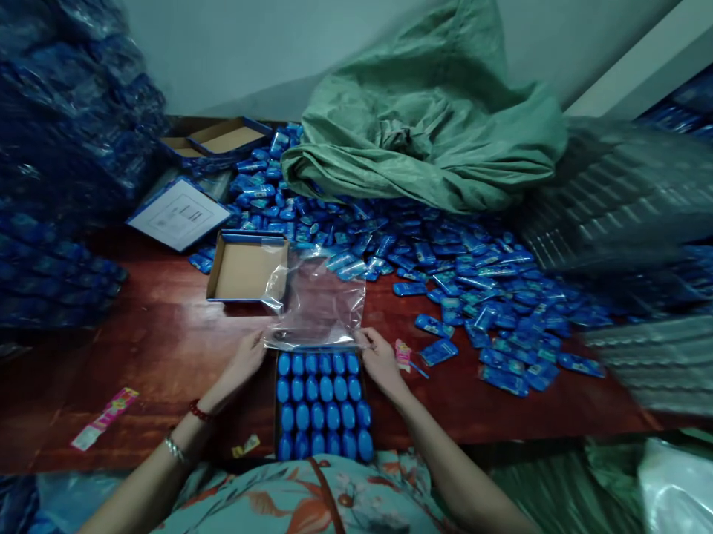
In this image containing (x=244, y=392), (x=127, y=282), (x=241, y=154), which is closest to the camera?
(x=244, y=392)

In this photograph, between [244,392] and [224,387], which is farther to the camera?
[244,392]

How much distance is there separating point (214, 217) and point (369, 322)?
0.43 meters

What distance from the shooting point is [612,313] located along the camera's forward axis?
608 mm

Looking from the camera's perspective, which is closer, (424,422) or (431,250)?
(424,422)

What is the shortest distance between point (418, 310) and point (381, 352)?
0.585ft

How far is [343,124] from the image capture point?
0.41 m

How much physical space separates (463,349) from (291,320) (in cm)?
33.2

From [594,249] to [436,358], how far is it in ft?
1.21

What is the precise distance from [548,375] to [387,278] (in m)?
0.35

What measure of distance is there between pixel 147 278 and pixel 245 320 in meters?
0.25

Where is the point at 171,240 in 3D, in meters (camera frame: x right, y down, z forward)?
(-0.394, -0.076, 0.441)

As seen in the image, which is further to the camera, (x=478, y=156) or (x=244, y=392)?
(x=478, y=156)

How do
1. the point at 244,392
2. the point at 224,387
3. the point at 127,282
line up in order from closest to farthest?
the point at 224,387, the point at 244,392, the point at 127,282

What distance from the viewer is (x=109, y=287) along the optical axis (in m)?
0.37

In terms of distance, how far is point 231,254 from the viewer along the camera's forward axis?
0.44 m

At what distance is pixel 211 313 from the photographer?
42.0 cm

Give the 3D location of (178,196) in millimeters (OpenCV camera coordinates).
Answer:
(-341, -179, 396)

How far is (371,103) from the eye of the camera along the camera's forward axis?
0.48 metres

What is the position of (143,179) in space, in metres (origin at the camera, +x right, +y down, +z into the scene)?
(-0.454, -0.251, 0.427)

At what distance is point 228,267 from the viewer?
1.396ft

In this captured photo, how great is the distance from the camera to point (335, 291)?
45.4 cm

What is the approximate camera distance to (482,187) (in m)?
0.47
